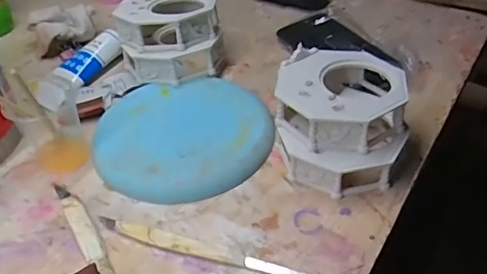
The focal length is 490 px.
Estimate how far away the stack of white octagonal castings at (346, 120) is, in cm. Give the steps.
Edge pixels: (339, 50), (339, 198)
True size ≈ 13.9 cm
Apparent size = 198 - 50 = 148 px
Depth = focal length * true size / apparent size = 490 * 13.9 / 148 = 46.0 cm
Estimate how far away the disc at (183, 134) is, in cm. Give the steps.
Edge pixels: (92, 151), (275, 131)
True size ≈ 18.7 cm
Apparent size = sqrt((275 - 92)^2 + (151 - 131)^2) = 184 px
Depth = focal length * true size / apparent size = 490 * 18.7 / 184 = 49.8 cm
